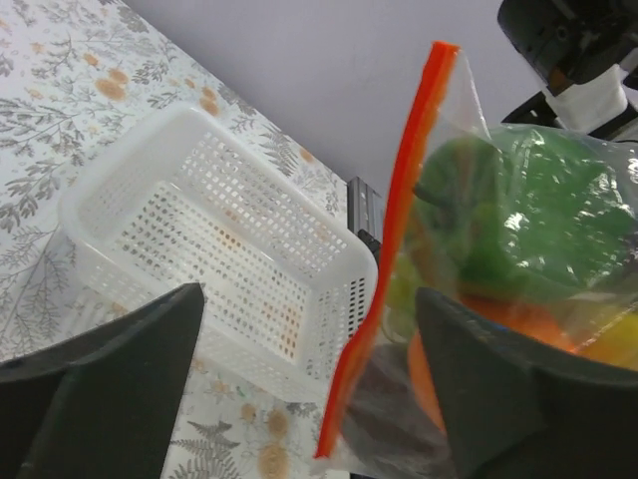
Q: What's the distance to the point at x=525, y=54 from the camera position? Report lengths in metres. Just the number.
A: 0.28
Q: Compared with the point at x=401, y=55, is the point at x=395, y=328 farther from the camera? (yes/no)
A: no
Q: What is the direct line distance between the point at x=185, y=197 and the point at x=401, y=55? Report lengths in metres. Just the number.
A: 0.52
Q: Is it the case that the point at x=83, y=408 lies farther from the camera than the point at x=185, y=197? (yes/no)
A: no
